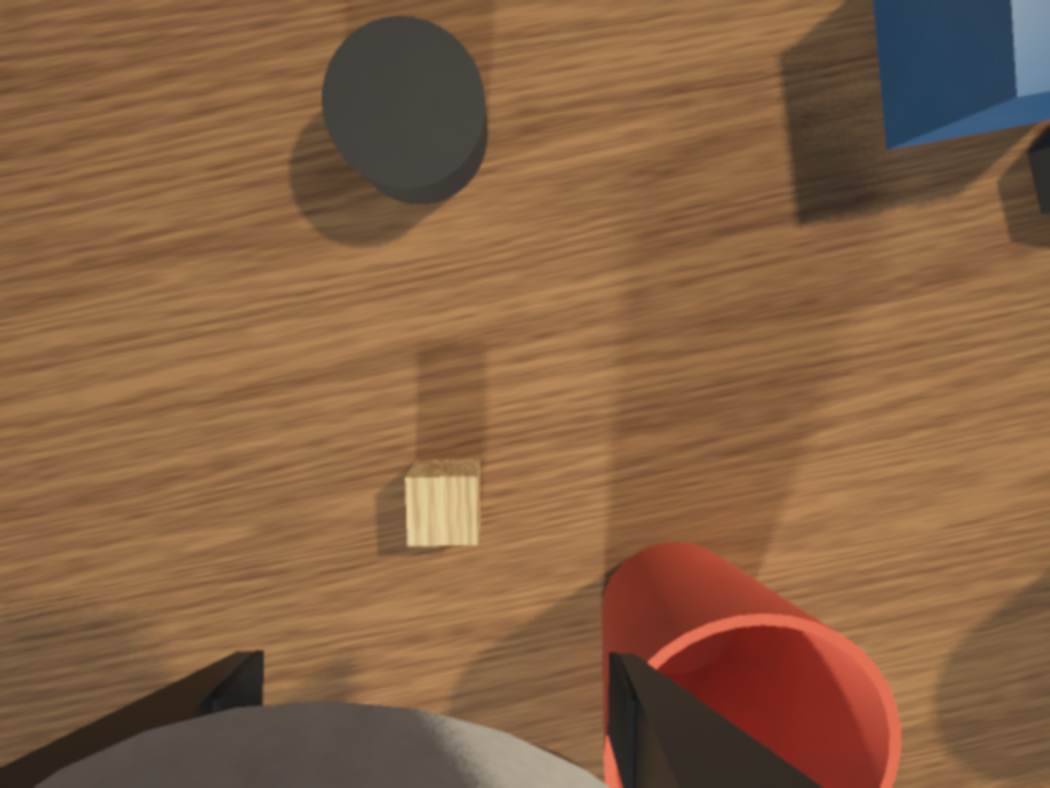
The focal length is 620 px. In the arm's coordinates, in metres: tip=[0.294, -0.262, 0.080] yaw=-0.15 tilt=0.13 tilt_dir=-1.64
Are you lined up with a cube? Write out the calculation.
Cube: at (443, 503)
Spot straight below the gripper: (467, 511)
Gap right in the picture ≈ -0.009 m
Gap up in the picture ≈ 0.003 m
Picture right, in the arm's axes = (cos(yaw), sin(yaw)) = (cos(-0.15), sin(-0.15)) = (0.989, -0.149)
Picture up, in the arm's axes = (-sin(yaw), cos(yaw)) = (0.149, 0.989)
Move = gap right × picture right + gap up × picture up = -0.009 × (0.989, -0.149) + 0.003 × (0.149, 0.989) = (-0.008, 0.004) m
Target = tip + move = (0.294, -0.262) + (-0.008, 0.004) = (0.286, -0.258) m
Length of the move = √((-0.008)² + 0.004²) = 0.009 m
Lined up (within 0.02 m)? 0.009 < 0.02, so yes
